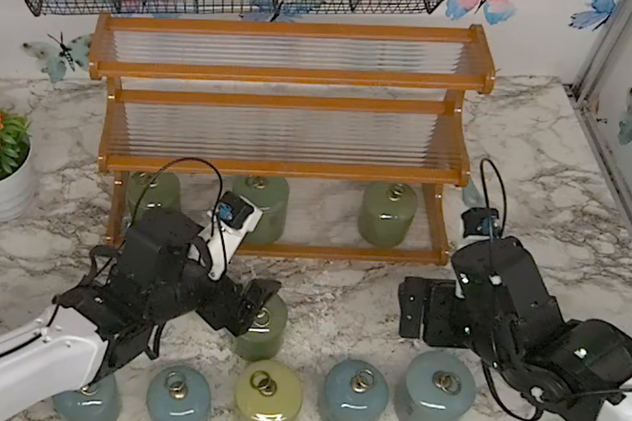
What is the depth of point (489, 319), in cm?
61.8
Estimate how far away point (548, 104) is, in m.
1.223
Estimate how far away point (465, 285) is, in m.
0.626
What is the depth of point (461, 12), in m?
1.158
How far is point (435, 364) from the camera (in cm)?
83.5
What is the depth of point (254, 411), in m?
0.808
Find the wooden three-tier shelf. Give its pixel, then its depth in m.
(347, 140), 1.165 m
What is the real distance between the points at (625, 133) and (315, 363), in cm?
68.1
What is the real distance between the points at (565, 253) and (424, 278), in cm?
41.5
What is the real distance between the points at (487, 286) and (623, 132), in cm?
73.5
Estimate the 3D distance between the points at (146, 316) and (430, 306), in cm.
29.3
